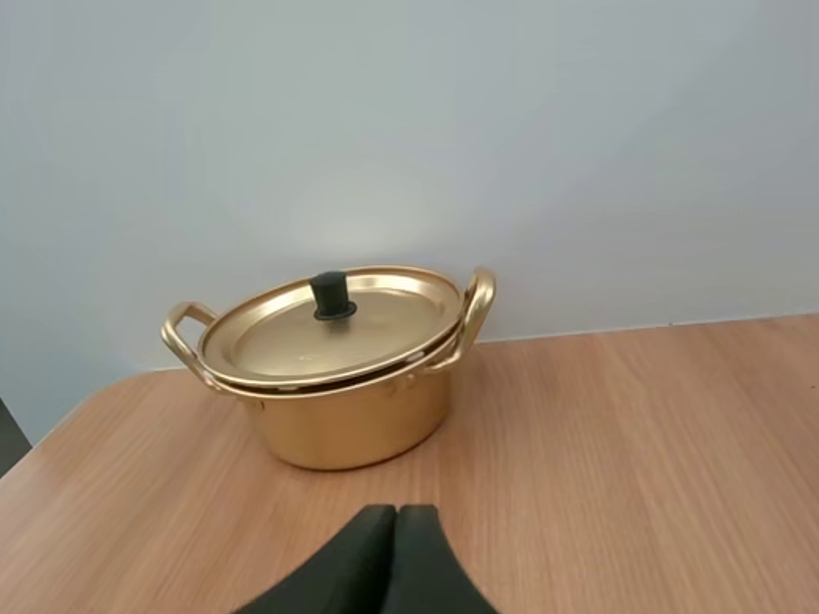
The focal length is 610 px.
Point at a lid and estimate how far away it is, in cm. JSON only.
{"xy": [334, 325], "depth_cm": 36.4}
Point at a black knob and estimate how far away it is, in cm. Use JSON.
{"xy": [327, 286], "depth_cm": 35.9}
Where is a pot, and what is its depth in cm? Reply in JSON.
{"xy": [341, 377], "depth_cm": 32.0}
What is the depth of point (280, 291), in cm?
41.1
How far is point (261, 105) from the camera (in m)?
0.410
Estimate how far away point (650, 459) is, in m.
0.346
